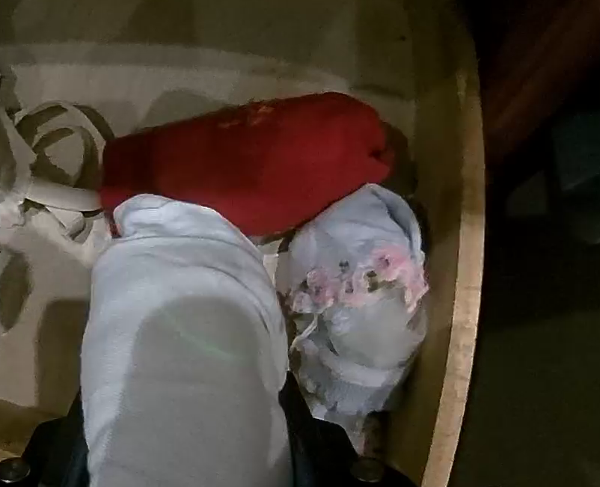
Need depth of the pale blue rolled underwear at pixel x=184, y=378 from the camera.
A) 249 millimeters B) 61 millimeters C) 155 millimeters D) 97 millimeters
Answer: D
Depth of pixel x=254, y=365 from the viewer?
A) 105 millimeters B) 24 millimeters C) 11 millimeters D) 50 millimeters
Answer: A
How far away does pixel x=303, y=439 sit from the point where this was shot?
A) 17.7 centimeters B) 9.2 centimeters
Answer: B
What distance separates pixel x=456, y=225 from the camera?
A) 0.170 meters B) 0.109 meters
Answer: A
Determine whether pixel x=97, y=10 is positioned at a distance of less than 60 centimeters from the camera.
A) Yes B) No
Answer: A
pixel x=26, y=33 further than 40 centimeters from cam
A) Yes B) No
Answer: B
